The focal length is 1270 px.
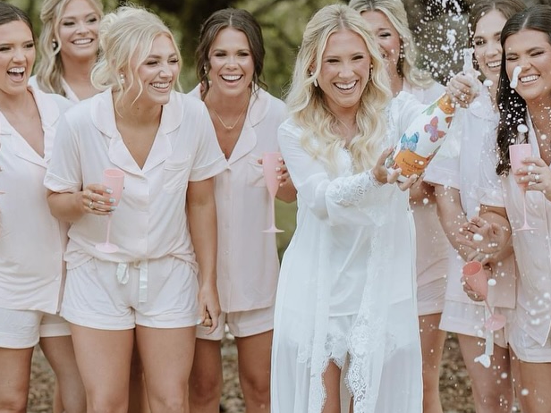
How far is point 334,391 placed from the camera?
4099mm

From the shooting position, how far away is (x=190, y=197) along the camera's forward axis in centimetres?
463

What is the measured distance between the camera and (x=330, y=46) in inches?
159

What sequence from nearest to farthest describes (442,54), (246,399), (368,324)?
(368,324) < (246,399) < (442,54)

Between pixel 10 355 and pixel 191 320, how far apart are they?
2.20 ft

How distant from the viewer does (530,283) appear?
164 inches

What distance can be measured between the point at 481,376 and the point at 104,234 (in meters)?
1.45

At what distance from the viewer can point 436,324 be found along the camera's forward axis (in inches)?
189

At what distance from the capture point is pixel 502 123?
165 inches

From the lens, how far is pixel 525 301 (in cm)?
421

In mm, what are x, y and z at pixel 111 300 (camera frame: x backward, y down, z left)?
(-4503, 334, 580)

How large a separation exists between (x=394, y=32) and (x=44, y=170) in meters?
1.39

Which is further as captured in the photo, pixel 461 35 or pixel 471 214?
pixel 461 35

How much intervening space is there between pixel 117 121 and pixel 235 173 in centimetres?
51

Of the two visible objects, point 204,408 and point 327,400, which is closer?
point 327,400

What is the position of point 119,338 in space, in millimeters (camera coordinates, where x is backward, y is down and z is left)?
(-4522, 469, 555)

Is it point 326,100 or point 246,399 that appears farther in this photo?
point 246,399

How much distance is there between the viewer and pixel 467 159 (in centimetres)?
438

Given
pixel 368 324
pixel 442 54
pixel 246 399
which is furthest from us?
pixel 442 54

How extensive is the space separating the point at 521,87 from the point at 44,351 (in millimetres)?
2011

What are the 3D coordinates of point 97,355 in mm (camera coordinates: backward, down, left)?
(-4513, 529, 631)

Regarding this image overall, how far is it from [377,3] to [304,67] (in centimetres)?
82

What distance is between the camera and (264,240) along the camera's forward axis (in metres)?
4.78
